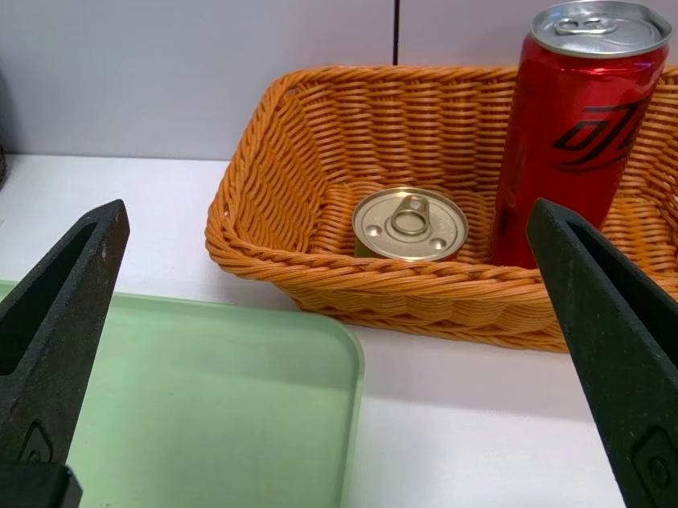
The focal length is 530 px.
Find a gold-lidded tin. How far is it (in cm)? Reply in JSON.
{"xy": [410, 226], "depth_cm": 30.5}
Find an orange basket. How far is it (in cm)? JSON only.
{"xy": [360, 129], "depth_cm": 38.0}
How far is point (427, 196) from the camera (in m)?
0.321
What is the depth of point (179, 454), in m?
0.267
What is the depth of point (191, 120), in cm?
43.6
